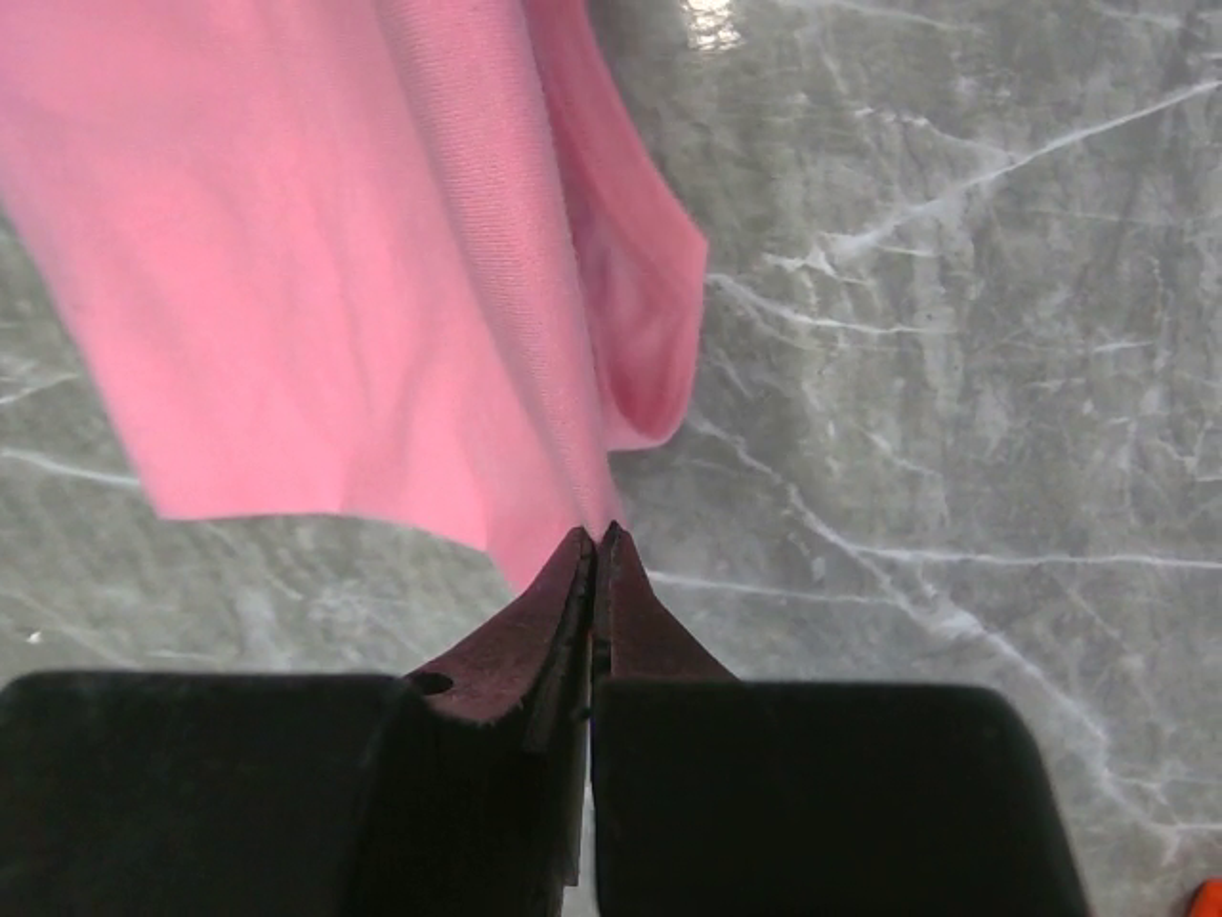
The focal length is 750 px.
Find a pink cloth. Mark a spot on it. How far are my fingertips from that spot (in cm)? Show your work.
Where the fingertips would meet: pixel (598, 547), depth ≈ 14.9 cm
Pink cloth: pixel (371, 258), depth ≈ 21.8 cm
Forward = object depth - fingertip depth = 21.8 - 14.9 = 6.9 cm
Right of the fingertips ≈ -6.9 cm
Down from the fingertips ≈ -7.5 cm
Total distance = sqrt(forward^2 + right^2 + down^2) = sqrt(6.9^2 + (-6.9)^2 + (-7.5)^2) = 12.3 cm
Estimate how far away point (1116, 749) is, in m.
0.284
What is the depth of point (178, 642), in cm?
29.8
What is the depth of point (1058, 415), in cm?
23.8
